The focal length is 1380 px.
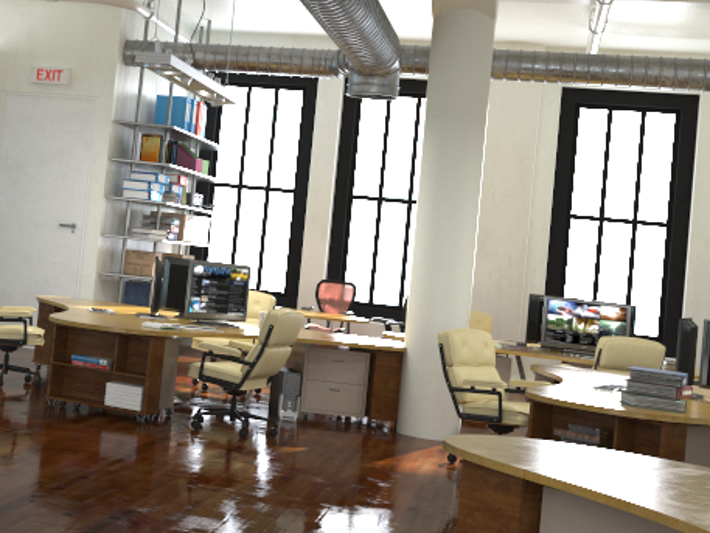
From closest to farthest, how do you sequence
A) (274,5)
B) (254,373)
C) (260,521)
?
(260,521)
(254,373)
(274,5)

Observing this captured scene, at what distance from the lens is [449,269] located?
41.2 ft

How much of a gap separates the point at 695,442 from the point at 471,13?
14.6ft

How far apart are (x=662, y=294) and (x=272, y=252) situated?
8.21m

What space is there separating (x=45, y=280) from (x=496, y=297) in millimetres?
5980

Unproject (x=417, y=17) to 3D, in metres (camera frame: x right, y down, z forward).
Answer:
(0.74, -3.01, 17.38)

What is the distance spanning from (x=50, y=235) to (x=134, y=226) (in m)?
1.60

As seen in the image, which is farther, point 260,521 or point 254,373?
point 254,373

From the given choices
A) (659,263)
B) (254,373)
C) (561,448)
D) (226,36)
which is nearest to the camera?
(561,448)

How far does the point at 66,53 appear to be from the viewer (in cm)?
1596

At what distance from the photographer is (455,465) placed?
439 inches

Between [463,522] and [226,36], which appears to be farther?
[226,36]

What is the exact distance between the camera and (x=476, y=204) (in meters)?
12.7

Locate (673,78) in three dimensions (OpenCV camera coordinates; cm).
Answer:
(302, -188, 1484)

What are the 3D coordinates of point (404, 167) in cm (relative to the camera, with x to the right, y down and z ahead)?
(85, -180, 2600)

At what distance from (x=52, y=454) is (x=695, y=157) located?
1203cm

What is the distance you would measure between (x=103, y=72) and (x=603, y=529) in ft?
36.8

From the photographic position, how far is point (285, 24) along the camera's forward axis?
18.5 m

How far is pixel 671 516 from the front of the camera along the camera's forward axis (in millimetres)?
5024

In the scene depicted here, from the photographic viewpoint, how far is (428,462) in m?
11.1

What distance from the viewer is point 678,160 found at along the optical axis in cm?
1906

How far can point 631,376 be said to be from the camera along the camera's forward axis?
9478 mm

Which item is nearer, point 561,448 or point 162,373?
point 561,448
